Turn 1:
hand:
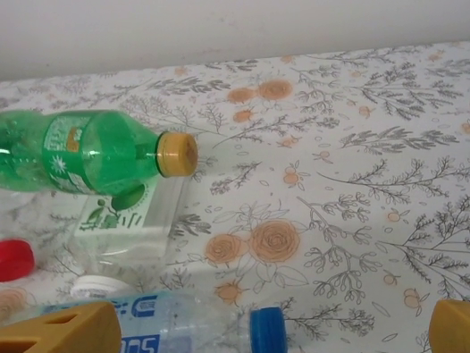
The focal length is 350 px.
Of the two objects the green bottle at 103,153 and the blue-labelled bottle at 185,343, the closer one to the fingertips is the blue-labelled bottle.
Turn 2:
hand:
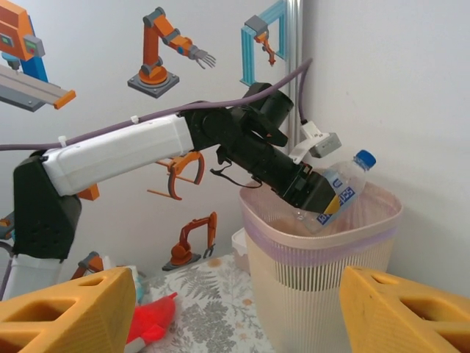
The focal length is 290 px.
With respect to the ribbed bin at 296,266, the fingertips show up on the left side of the frame.
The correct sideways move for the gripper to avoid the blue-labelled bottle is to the left.
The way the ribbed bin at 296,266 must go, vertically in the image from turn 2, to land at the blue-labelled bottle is up.
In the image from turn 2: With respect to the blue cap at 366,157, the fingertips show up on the left side of the frame.
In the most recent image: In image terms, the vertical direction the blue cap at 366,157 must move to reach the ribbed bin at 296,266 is down.
